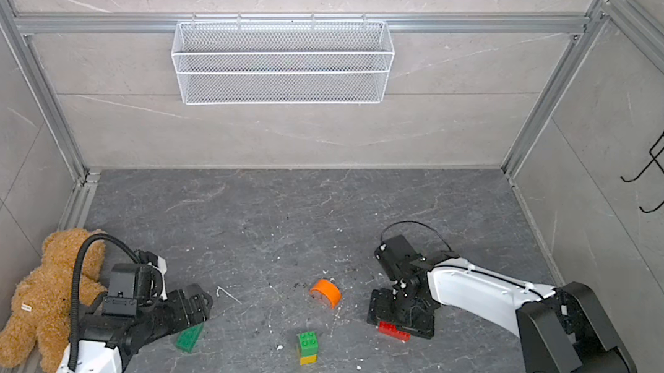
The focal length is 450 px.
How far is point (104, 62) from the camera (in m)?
1.02
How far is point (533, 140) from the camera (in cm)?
116.9
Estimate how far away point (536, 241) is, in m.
1.14
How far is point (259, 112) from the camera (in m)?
1.13
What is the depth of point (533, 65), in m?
1.04
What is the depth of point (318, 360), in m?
0.90
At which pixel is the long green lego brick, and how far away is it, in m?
(187, 339), 0.908 m
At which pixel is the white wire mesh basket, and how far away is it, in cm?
(212, 70), 95.5 cm
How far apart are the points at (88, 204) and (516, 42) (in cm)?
109.0
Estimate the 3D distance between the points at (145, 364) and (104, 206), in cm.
45.3
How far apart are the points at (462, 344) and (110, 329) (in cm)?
69.5
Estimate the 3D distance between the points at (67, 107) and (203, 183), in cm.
38.3
